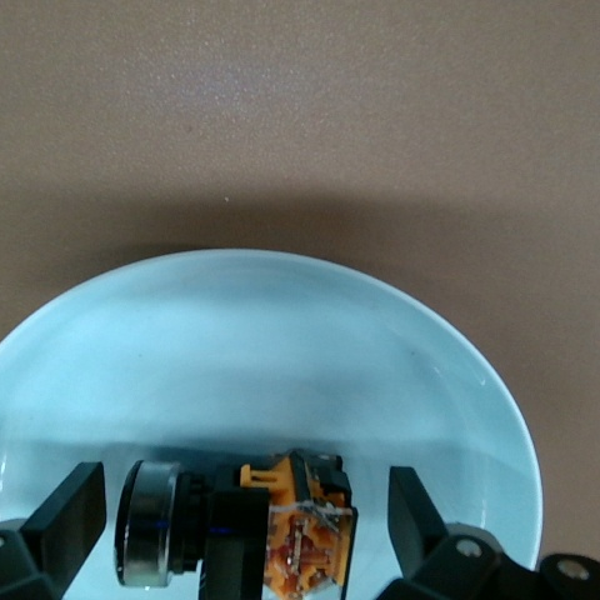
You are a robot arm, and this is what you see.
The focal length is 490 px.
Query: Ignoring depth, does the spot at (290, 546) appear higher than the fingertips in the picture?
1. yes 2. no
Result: 2
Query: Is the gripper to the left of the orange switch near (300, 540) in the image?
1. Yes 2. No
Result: 1
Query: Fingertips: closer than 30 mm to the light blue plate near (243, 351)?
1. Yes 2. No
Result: 2
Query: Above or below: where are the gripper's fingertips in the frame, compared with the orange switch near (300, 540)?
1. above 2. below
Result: 1
